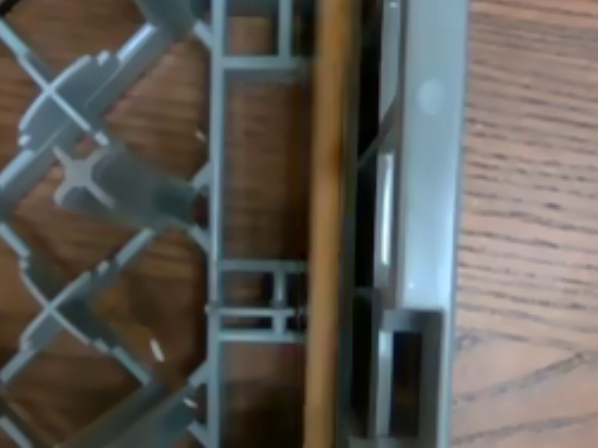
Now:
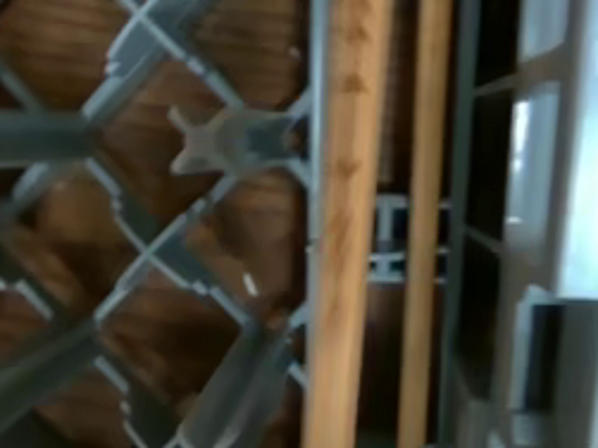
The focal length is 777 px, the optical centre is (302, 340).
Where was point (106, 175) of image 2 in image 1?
[15, 239]
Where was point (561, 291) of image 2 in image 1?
[401, 303]
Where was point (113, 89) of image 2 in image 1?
[26, 162]
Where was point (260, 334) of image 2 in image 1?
[161, 391]
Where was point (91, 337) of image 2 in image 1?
out of view
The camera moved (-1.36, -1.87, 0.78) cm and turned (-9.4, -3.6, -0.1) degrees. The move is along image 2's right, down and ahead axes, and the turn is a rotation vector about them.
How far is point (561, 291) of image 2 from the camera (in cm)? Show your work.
Match in image 1: (401, 303)
Lens distortion: small
Corrected for the turn = (401, 303) rotated by (9.4, 3.6, 0.1) degrees = (454, 172)
Shift in y = 172 − 291 = -119 px
Pixels from centre = 172 − 340 = -168 px
Depth = (focal length × move down − pixels from centre × move ahead) / shift = (777 × (-1.87) − (-168) × 0.78) / (-119) = (-1452.99 − (-131.04)) / (-119) = -1321.95 / (-119) = 11.1 cm
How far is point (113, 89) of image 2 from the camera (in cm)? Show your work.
Match in image 1: (26, 162)
Lens distortion: small
Corrected for the turn = (26, 162) rotated by (9.4, 3.6, 0.1) degrees = (67, 26)
Shift in y = 26 − 89 = -63 px
Pixels from centre = 26 − 340 = -314 px
Depth = (focal length × move down − pixels from centre × move ahead) / shift = (777 × (-1.87) − (-314) × 0.78) / (-63) = (-1452.99 − (-244.92)) / (-63) = -1208.07 / (-63) = 19.2 cm
